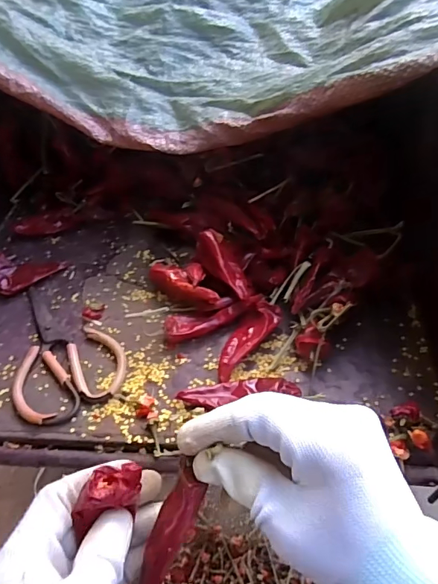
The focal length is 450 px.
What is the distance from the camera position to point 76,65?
53.5 centimetres

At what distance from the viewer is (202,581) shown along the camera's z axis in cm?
65.0

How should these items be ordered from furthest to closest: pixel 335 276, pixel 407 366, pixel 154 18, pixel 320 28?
pixel 154 18
pixel 320 28
pixel 335 276
pixel 407 366

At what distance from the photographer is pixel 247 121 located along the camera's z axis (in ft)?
1.522

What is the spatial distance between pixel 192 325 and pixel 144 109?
260mm

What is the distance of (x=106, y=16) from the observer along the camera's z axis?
2.029 feet

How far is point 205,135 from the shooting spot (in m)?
0.489

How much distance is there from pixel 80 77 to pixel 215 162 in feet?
0.618

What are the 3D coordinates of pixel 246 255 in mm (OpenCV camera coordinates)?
(31, -43, 518)

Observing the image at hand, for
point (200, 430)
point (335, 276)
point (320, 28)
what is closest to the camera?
point (200, 430)

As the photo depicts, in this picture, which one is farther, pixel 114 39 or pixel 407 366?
pixel 114 39

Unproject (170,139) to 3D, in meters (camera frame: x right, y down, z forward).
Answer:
(-0.054, -0.173, 0.508)

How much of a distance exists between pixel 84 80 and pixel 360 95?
1.061ft

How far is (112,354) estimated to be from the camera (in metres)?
0.467

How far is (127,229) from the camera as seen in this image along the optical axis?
60.7 centimetres

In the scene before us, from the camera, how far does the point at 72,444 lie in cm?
40.4

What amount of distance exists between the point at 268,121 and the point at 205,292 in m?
0.184

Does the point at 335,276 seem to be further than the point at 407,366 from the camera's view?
Yes

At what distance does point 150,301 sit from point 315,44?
0.356m

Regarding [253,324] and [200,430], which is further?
[253,324]

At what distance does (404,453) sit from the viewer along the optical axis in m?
0.364

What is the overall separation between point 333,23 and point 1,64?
38.3cm

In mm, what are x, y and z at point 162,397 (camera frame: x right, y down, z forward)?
(-54, 100, 427)
